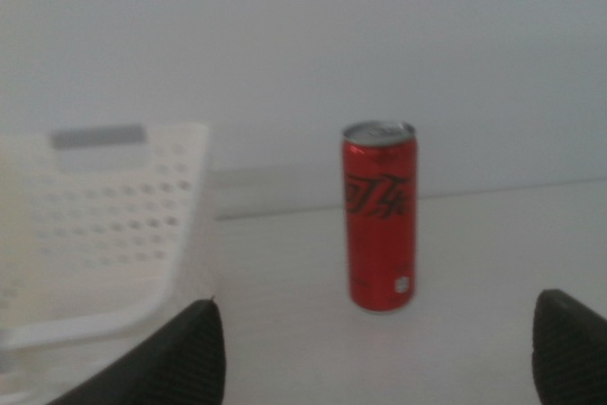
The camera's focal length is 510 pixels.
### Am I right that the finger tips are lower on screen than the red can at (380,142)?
Yes.

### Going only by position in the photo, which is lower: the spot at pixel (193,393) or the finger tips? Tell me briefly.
In the photo, the spot at pixel (193,393) appears lower than the finger tips.

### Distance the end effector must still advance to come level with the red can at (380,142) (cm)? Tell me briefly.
24.2 cm from the fingertips.

